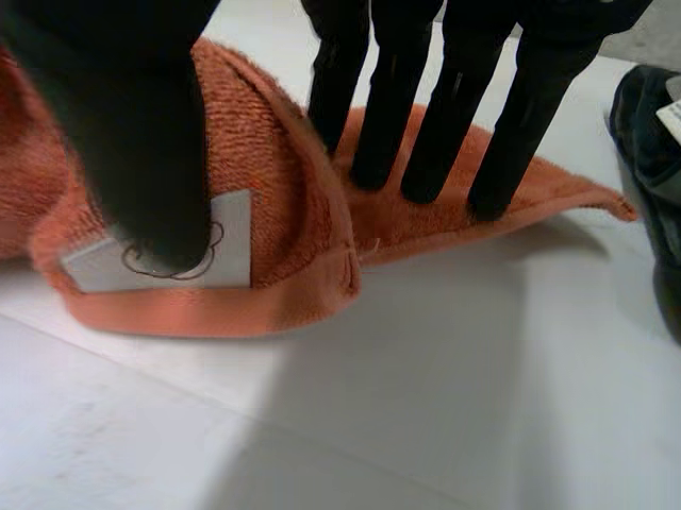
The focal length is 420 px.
What is the direct line distance between the spot at 547,406 and the spot at 83,470 (m)? 0.138 meters
Assess if the spot at 361,208 is at a larger distance from the camera than the spot at 134,307. yes
What is the distance between the spot at 361,208 and the spot at 151,349, measured point to point (m)? 0.098 meters
depth of the spot at 258,425
[m] 0.122 meters
